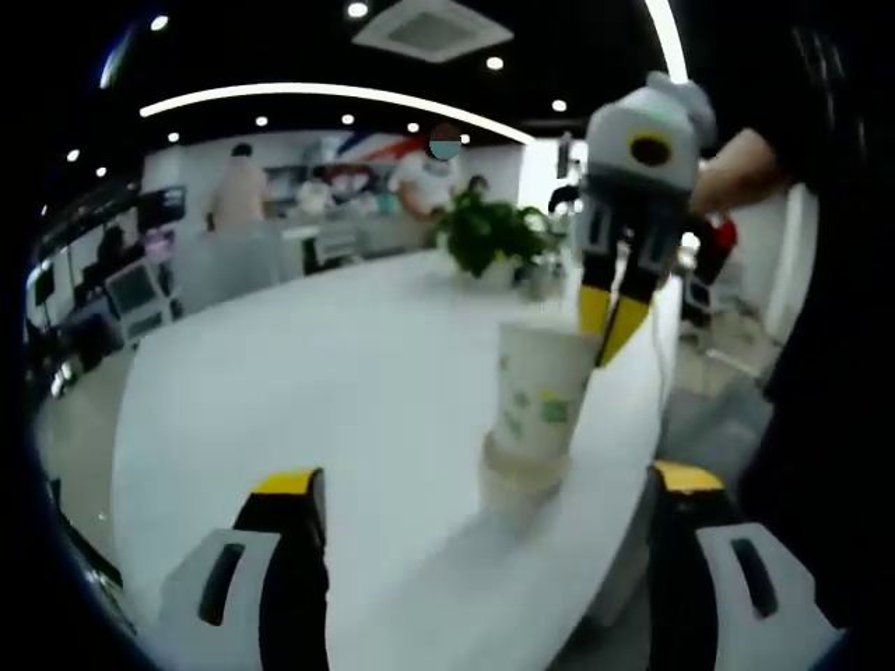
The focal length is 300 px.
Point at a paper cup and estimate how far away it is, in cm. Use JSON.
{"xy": [546, 364], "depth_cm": 15.9}
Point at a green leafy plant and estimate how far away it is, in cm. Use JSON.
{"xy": [485, 231], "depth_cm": 73.8}
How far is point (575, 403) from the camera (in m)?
0.173
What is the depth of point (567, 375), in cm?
16.1
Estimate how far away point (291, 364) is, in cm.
47.9
